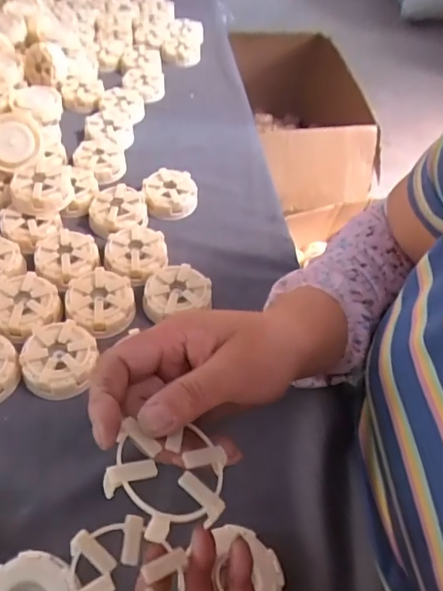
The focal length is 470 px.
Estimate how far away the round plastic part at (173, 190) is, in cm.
56.3
